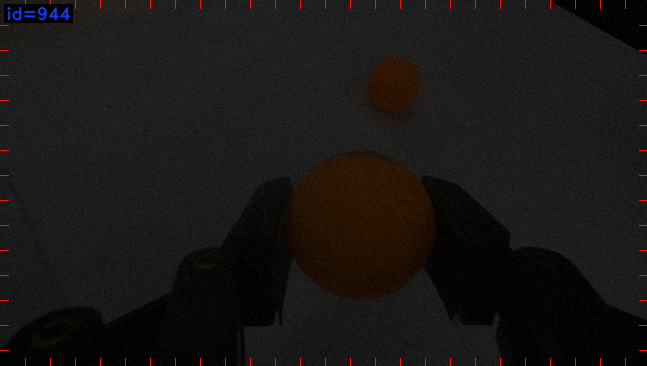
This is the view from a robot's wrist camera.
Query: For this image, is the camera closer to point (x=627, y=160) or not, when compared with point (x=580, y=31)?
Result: Yes.
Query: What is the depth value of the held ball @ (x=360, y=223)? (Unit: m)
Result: 0.070m.
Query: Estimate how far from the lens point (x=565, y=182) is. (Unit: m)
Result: 0.260m.
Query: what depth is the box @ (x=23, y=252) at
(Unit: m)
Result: 0.165m.
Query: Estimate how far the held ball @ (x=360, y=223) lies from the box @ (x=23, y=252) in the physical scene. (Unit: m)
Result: 0.187m.
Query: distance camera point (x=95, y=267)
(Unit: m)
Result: 0.167m.
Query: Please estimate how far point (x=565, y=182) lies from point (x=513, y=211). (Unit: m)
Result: 0.064m.
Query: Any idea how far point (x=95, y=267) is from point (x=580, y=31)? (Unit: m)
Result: 0.541m.
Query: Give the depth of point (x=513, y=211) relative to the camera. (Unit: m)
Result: 0.235m.
